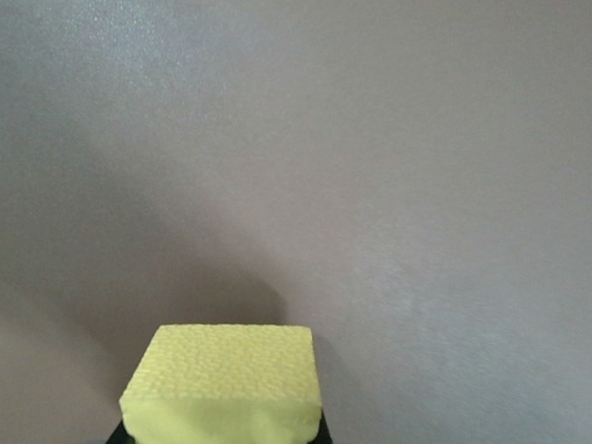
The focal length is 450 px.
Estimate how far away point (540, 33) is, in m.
0.174
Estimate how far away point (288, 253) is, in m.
0.192
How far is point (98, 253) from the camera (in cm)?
19.4
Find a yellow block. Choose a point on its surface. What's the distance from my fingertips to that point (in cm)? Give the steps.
Where the fingertips would meet: pixel (227, 436), depth ≈ 16.4 cm
Yellow block: pixel (222, 400), depth ≈ 12.5 cm
Forward = object depth - fingertip depth = 12.5 - 16.4 = -3.9 cm
Right of the fingertips ≈ 0.1 cm
Down from the fingertips ≈ -2.5 cm
Straight-line distance = √(forward² + right² + down²) = √((-3.9)² + 0.1² + (-2.5)²) = 4.6 cm
